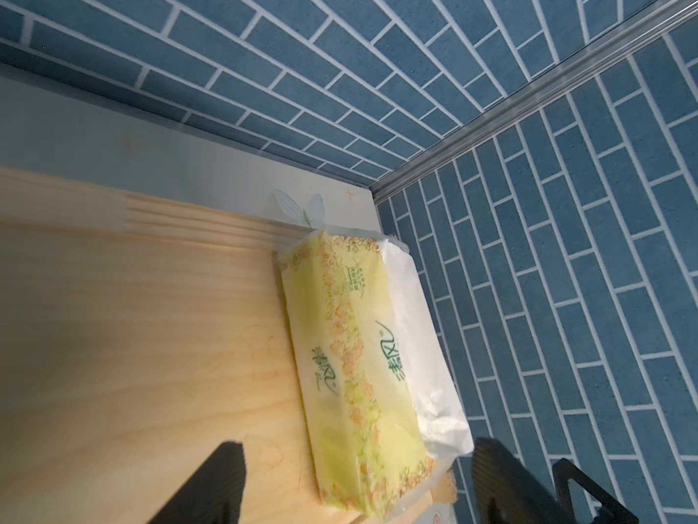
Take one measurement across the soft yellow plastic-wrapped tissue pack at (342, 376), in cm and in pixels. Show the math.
True size ≈ 5.3 cm
Edge pixels: (301, 387), (400, 362)
Size in pixels = √((400 − 301)² + (387 − 362)²) = 102 px
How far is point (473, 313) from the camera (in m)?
0.633
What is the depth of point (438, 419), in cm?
18.6
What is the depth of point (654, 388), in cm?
46.4
